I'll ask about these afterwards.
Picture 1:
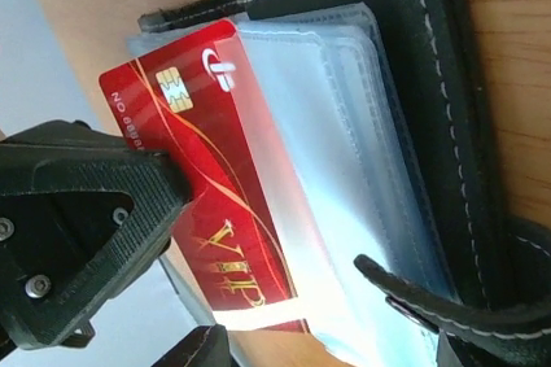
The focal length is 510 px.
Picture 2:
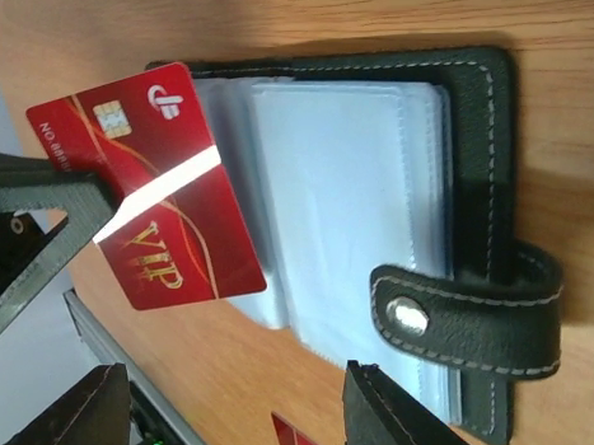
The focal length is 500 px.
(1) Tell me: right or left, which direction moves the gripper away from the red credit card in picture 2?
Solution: right
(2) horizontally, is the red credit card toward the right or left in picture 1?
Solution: left
